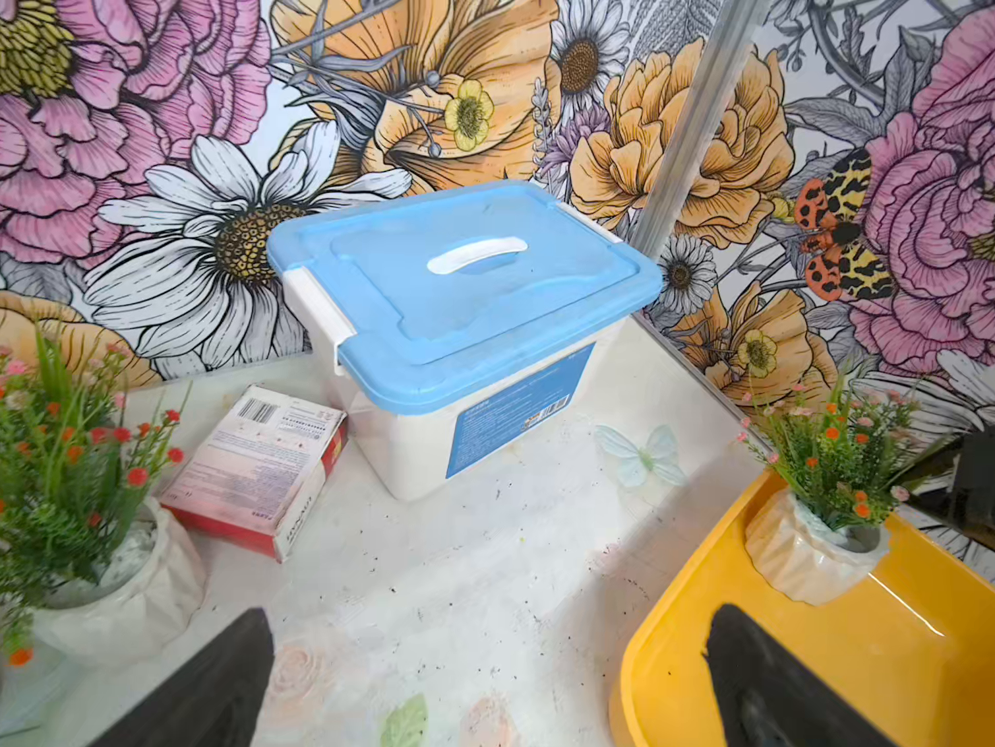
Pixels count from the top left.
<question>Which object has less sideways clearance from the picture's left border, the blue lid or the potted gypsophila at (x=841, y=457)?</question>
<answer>the blue lid</answer>
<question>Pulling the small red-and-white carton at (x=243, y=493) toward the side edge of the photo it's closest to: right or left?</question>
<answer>left</answer>
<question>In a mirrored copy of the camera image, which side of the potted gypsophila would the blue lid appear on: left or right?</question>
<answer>right</answer>
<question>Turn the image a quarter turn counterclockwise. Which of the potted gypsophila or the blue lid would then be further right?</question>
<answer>the potted gypsophila</answer>
